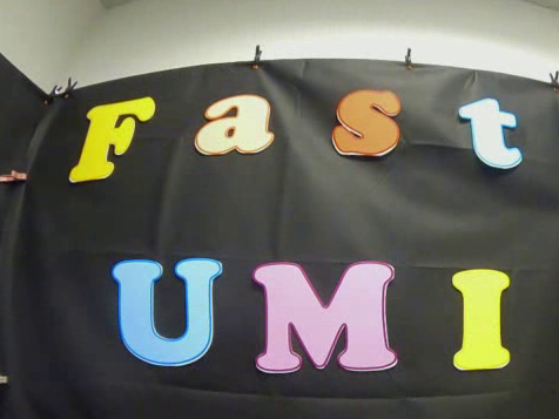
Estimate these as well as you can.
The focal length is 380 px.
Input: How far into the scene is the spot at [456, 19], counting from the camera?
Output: about 194.1 centimeters
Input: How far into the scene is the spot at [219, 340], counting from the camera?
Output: about 90.3 centimeters
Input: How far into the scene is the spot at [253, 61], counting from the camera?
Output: about 126.4 centimeters
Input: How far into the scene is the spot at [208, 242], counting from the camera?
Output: about 100.8 centimeters
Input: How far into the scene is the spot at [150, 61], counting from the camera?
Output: about 195.9 centimeters
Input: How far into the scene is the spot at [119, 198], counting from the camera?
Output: about 111.2 centimeters
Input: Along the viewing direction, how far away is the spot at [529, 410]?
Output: about 70.4 centimeters
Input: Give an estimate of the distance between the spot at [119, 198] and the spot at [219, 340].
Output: about 56.9 centimeters
